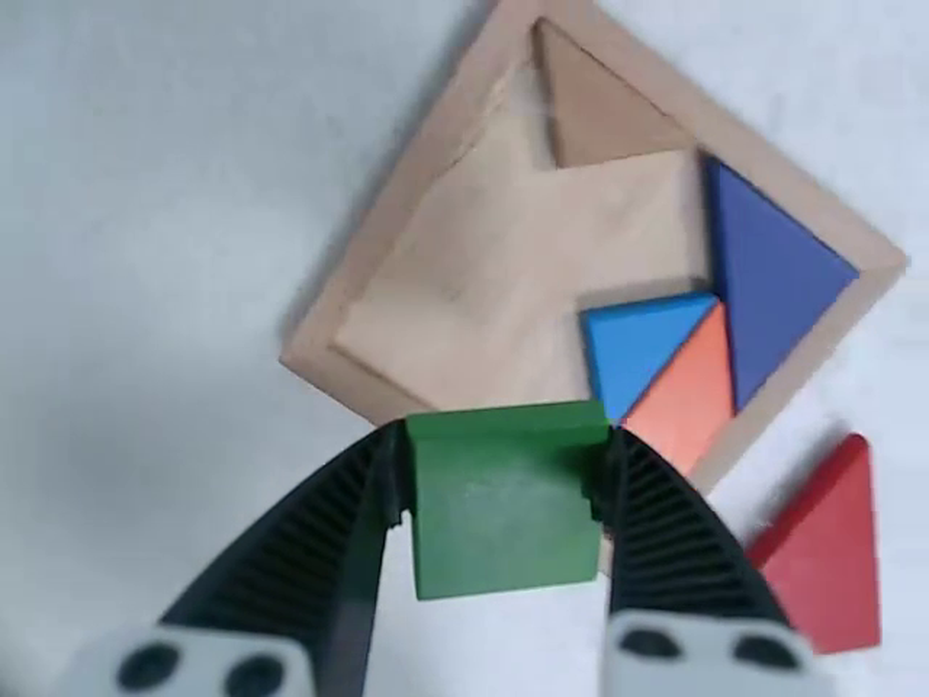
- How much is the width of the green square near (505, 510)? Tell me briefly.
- In reality, the green square near (505, 510) is 3.6 centimeters wide.
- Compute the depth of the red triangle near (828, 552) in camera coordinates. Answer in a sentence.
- Looking through the camera, the red triangle near (828, 552) is about 19.1 centimeters away.
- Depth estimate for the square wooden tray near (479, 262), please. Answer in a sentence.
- The camera is separated from the square wooden tray near (479, 262) by 17.5 centimeters.
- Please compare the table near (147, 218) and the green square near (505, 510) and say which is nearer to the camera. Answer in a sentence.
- In this photo, of the table near (147, 218) and the green square near (505, 510), the one closer to the camera is the green square.
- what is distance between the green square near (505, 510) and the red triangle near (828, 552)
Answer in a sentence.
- As the crow flies, the green square near (505, 510) to the red triangle near (828, 552) is 11.8 centimeters.
